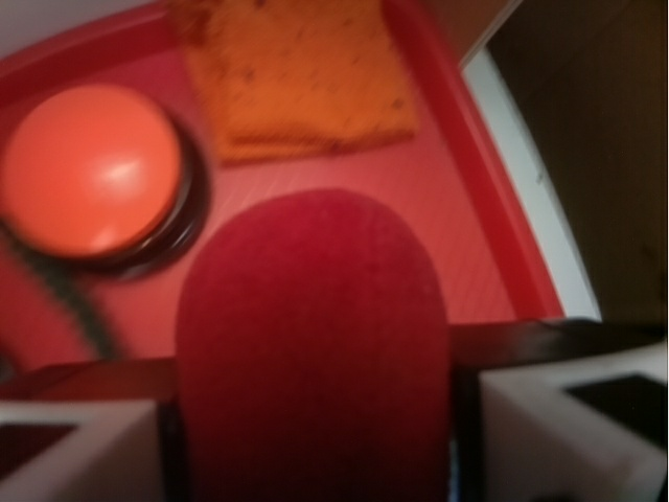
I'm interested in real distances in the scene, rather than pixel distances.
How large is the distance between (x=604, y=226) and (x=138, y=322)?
29.2cm

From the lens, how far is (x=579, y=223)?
237 mm

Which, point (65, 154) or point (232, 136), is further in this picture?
point (232, 136)

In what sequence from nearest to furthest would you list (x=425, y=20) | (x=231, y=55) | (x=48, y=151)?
(x=48, y=151)
(x=231, y=55)
(x=425, y=20)

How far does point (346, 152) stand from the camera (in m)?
0.182

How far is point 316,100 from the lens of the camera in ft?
0.536

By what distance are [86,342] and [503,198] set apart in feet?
0.699

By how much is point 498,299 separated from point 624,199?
115 mm

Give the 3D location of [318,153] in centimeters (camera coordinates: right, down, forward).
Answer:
(0.0, -5.3, 17.6)

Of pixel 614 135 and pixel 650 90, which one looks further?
pixel 614 135

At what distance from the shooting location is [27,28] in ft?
0.510

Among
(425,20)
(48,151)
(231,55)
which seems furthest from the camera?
(425,20)

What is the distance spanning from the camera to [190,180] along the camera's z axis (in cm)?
15.0

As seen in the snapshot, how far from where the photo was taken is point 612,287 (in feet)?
0.774

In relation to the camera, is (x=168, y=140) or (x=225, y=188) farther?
(x=225, y=188)

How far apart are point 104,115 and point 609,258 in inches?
12.32

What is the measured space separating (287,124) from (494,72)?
14.3 cm

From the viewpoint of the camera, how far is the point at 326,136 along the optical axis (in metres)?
0.166

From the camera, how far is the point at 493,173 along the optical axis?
0.574 ft

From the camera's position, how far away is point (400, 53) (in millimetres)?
192

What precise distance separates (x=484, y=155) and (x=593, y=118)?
0.091 m

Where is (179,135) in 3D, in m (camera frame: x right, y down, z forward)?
(-0.060, -0.053, 0.148)

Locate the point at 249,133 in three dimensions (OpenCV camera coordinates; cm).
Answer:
(-3.1, -5.6, 15.7)
